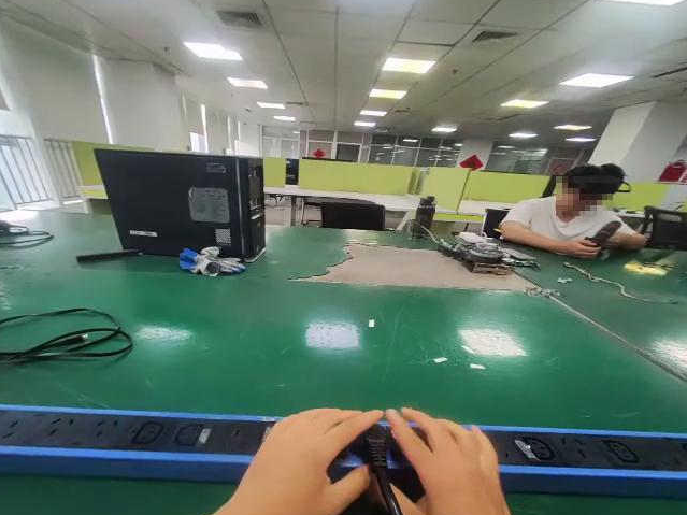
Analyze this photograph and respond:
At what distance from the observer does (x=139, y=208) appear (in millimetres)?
986

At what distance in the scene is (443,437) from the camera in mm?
274

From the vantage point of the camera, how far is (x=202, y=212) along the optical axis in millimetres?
968

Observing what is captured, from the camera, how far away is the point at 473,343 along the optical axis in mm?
601

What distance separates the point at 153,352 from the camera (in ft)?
1.61

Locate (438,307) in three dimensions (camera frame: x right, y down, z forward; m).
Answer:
(0.217, 0.154, 0.771)

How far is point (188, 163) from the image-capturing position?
0.91 m

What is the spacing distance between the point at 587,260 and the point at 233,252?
1.51 metres

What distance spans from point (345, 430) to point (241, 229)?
82.6cm

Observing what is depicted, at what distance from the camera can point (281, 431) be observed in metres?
0.27

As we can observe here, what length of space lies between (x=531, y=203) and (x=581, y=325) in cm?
124.0

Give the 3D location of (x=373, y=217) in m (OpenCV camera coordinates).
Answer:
(0.188, -0.330, 2.256)

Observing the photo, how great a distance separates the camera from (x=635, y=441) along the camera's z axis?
1.096 ft

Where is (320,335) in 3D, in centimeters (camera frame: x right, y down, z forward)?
(-4.2, 18.6, 58.3)

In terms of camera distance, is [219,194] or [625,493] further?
[219,194]

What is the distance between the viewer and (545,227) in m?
1.81

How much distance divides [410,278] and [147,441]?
79.5 centimetres

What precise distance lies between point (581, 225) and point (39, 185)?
6306mm

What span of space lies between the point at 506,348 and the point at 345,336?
28.9cm
